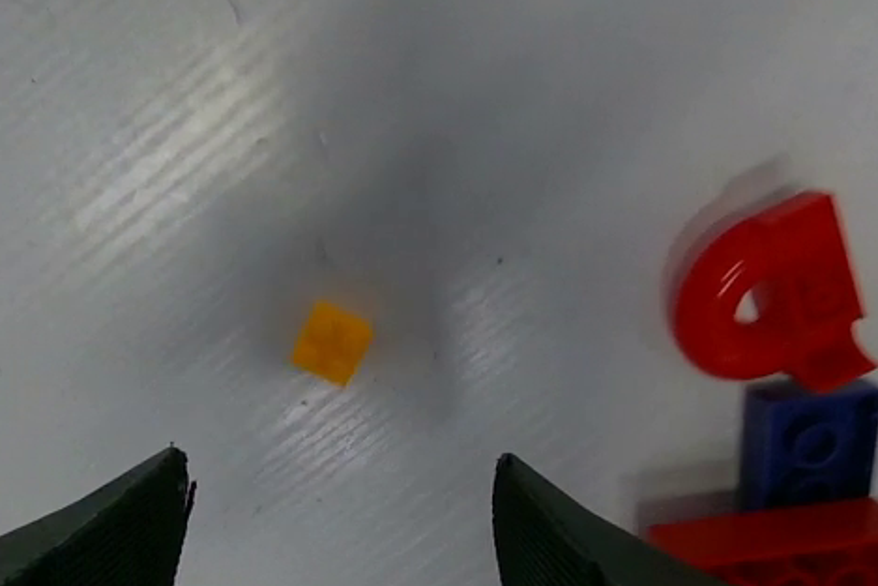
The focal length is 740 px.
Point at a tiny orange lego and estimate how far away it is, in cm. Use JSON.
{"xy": [334, 343], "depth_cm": 18.4}
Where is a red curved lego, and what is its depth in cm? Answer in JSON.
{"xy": [762, 291], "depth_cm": 18.1}
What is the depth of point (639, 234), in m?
0.182
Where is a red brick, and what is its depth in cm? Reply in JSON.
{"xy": [790, 553], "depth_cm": 18.1}
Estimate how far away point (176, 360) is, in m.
0.188
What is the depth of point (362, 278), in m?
0.183
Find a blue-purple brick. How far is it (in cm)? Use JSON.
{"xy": [813, 440], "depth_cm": 19.6}
